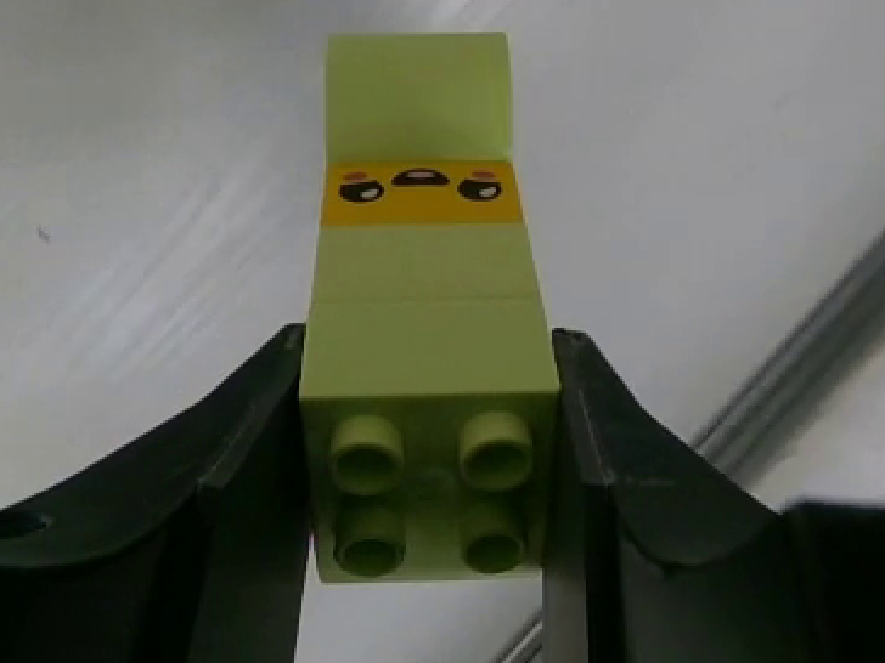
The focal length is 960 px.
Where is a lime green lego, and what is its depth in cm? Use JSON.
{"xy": [409, 95], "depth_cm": 16.3}
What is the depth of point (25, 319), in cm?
23.5
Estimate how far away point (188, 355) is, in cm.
26.0
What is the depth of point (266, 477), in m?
0.105
